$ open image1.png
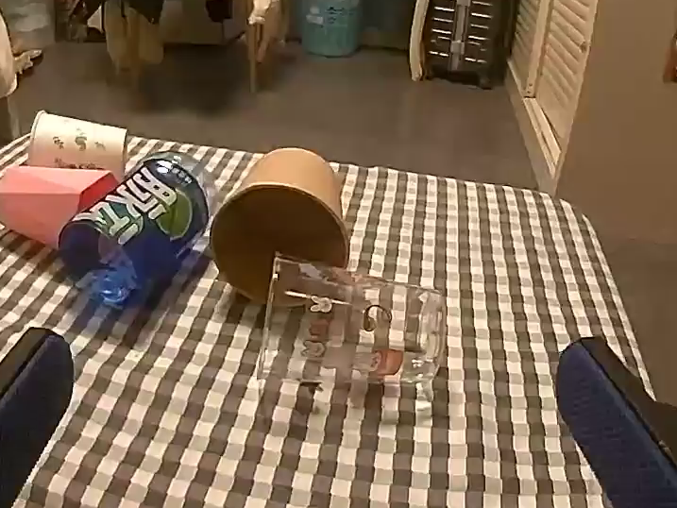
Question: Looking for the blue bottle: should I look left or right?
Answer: left

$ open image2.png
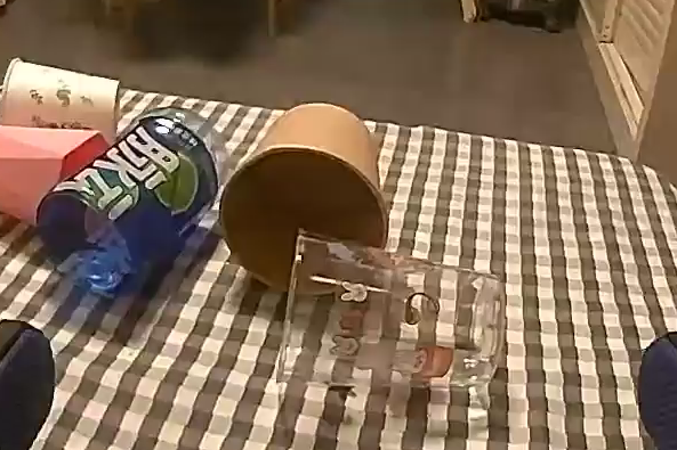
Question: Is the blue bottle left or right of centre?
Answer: left

